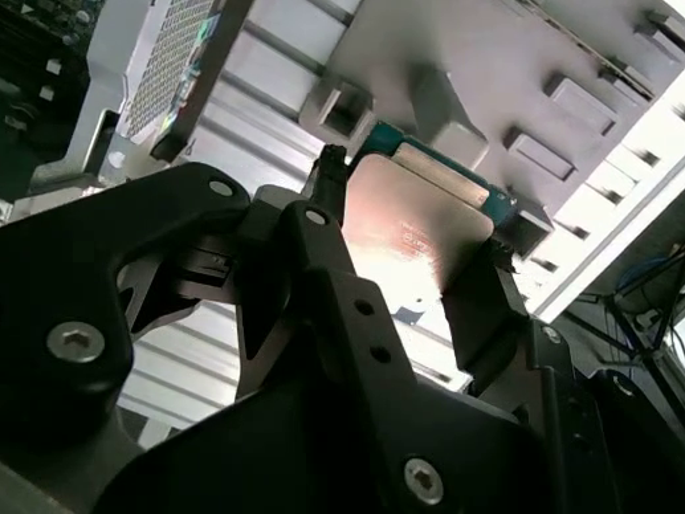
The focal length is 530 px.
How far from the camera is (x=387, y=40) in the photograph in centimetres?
36.5

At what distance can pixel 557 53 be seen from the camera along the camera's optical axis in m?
0.36

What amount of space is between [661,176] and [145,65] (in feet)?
1.27

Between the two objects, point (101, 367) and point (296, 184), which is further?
point (296, 184)

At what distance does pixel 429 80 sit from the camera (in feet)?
1.18

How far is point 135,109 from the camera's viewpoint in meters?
0.27

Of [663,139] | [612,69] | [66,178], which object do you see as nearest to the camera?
[66,178]

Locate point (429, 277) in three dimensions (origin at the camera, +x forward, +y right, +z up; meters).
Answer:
(0.152, 0.026, -0.006)

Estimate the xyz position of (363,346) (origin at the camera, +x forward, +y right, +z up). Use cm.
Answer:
(7.7, 0.3, -1.3)

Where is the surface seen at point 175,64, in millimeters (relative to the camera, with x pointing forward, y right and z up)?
(304, -95, 110)

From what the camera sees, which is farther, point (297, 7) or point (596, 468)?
point (297, 7)

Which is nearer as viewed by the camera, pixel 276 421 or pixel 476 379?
pixel 276 421

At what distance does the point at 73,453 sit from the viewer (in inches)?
2.45

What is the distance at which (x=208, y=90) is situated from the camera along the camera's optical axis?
14.80 inches

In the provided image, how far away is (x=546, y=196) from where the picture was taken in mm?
418

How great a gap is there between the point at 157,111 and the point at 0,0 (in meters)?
0.14

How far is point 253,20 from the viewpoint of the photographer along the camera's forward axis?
0.37 m

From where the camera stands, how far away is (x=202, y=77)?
37.1 cm

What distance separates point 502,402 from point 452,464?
1.68 inches

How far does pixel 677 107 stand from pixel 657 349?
0.94 metres

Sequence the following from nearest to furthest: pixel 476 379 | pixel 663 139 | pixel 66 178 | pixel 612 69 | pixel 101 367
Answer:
1. pixel 101 367
2. pixel 476 379
3. pixel 66 178
4. pixel 612 69
5. pixel 663 139

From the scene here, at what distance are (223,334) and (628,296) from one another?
128.3cm

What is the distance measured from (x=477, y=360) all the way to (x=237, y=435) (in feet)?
0.27
